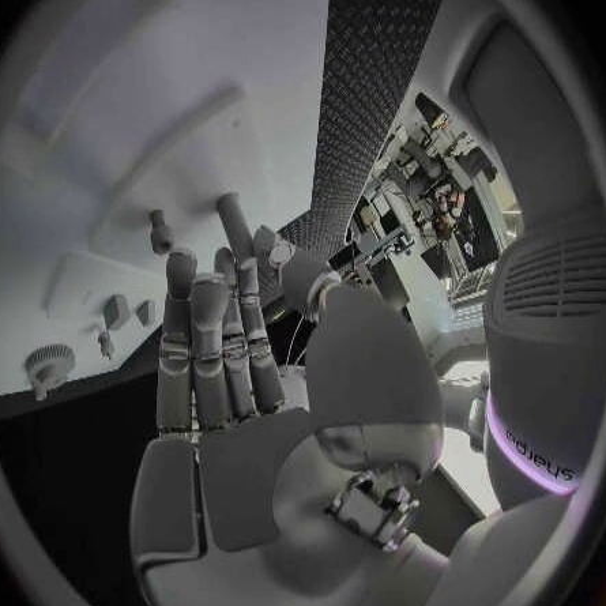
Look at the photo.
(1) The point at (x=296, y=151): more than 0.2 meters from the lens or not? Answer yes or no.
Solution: no
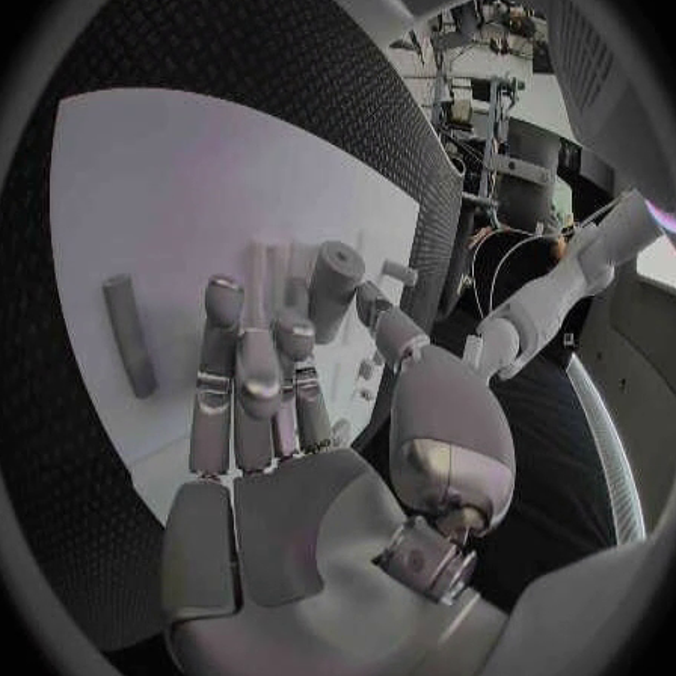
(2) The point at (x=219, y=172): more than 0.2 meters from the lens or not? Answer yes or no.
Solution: no
